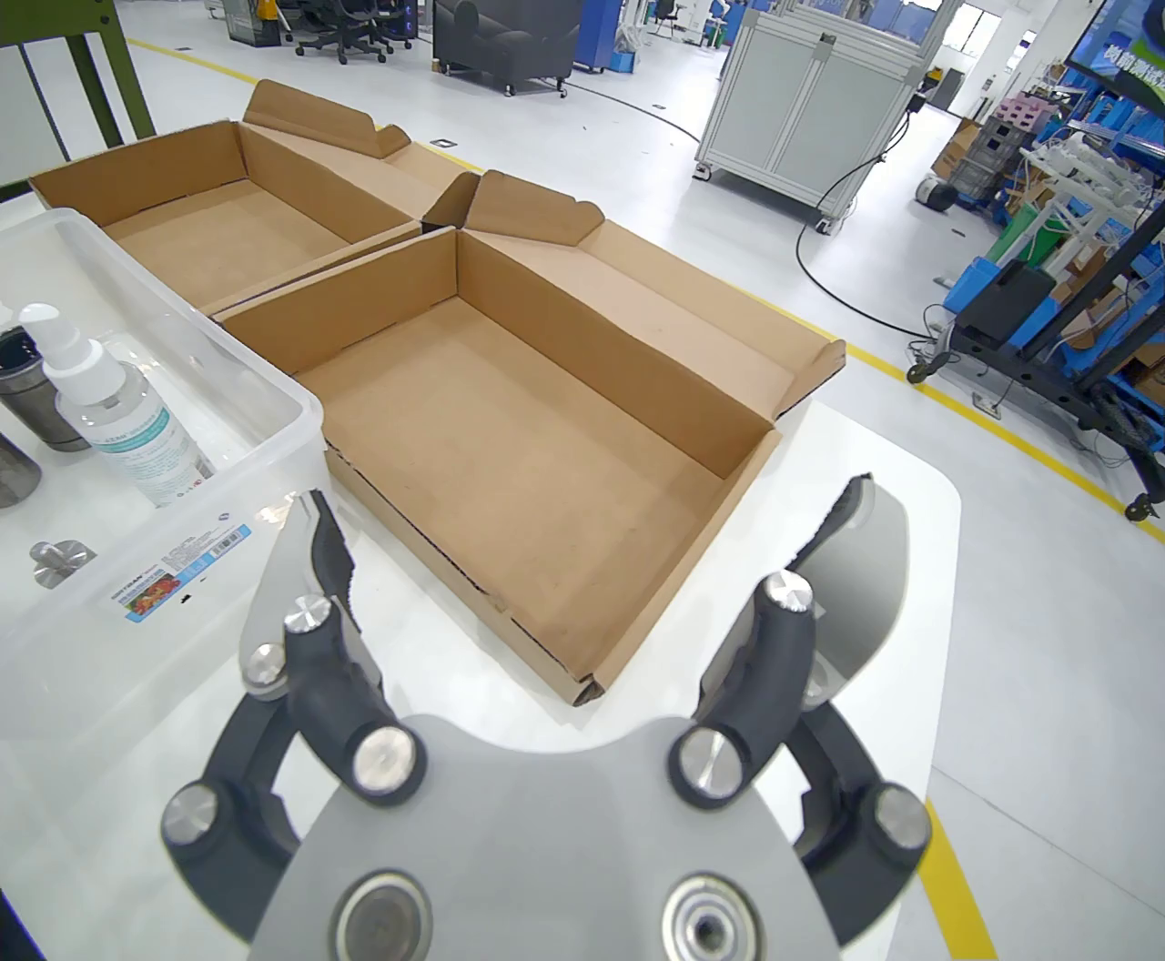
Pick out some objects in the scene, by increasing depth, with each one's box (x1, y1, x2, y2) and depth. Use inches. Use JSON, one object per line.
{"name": "clear plastic bin", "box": [0, 210, 330, 792], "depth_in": 7.0}
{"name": "white pump spray bottle", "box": [18, 303, 214, 507], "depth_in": 7.8}
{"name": "open brown cardboard box", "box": [220, 172, 845, 703], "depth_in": 14.6}
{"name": "open brown cardboard box", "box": [30, 80, 477, 315], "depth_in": 18.0}
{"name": "white wheeled cabinet", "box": [694, 0, 959, 233], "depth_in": 84.1}
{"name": "blue cabinet", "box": [574, 0, 622, 72], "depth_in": 145.6}

